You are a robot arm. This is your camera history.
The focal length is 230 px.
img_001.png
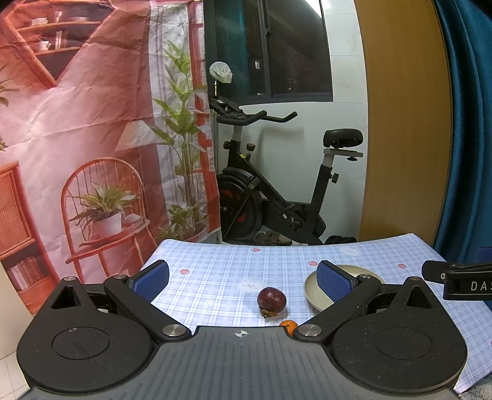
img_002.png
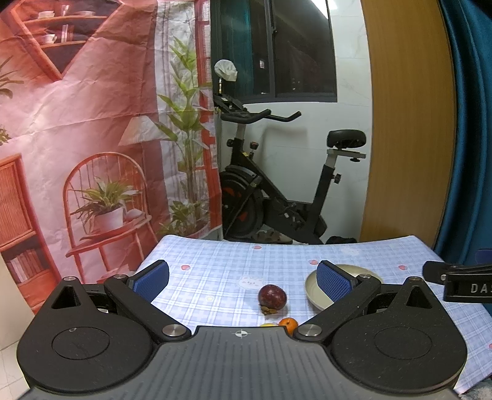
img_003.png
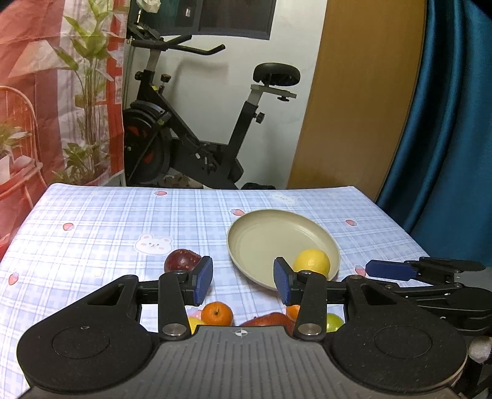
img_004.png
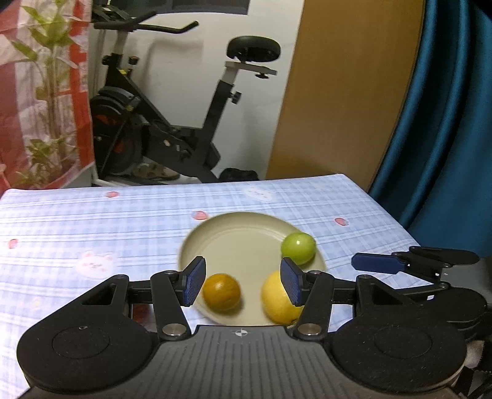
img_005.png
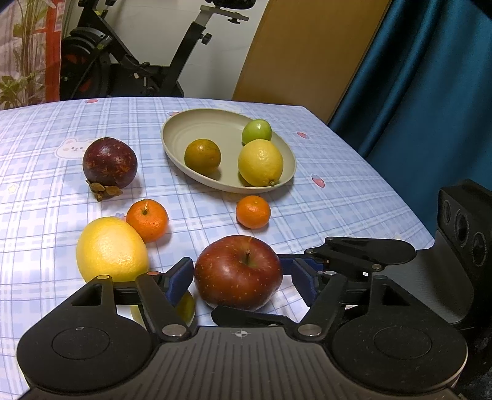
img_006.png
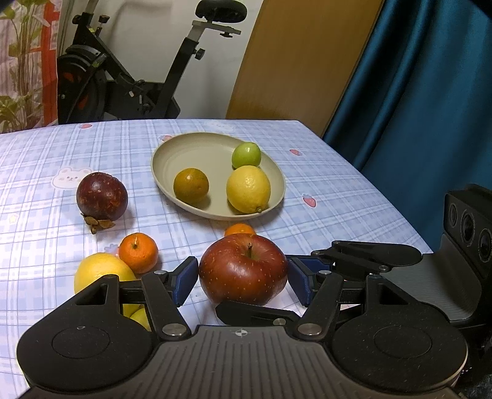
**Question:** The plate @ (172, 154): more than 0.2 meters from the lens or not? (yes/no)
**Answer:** Yes.

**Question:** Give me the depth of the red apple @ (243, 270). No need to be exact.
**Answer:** 0.13 meters.

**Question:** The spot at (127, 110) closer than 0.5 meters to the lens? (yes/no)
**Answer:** No.

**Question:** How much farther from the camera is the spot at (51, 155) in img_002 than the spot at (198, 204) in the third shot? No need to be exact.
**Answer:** 0.13 meters.

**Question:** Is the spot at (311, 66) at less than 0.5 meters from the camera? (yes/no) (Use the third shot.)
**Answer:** No.

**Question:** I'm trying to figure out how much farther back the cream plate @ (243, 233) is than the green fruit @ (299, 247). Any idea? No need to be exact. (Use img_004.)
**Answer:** 0.06 meters.

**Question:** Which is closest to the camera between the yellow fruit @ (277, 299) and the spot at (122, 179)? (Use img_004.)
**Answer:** The yellow fruit @ (277, 299).

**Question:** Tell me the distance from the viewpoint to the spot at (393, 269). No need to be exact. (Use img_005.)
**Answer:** 0.13 meters.

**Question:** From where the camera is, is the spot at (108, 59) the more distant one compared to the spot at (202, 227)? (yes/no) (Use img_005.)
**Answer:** Yes.

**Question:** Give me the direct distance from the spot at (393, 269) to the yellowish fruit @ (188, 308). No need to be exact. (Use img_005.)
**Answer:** 0.14 meters.

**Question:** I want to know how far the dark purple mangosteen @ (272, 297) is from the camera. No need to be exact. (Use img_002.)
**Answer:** 0.42 meters.

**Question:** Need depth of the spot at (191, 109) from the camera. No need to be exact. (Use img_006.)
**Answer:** 1.23 meters.

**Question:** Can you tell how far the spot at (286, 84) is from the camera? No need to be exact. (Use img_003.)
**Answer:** 0.87 meters.

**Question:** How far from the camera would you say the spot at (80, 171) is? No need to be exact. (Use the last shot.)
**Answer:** 0.27 meters.

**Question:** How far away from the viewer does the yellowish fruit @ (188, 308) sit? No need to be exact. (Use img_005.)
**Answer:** 0.14 meters.

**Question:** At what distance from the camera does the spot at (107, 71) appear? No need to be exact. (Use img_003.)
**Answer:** 0.78 meters.

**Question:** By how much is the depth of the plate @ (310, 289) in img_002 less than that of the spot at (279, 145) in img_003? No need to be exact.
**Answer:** 0.83 meters.

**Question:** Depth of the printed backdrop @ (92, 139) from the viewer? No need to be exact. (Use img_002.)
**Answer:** 0.74 meters.

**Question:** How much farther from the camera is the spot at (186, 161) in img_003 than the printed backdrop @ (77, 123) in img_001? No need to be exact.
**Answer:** 0.51 meters.

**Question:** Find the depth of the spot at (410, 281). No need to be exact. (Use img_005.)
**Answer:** 0.11 meters.

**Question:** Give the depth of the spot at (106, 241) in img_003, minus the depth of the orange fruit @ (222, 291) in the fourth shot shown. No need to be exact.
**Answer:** 0.12 meters.

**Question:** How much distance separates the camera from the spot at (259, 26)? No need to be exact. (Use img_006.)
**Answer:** 0.47 meters.

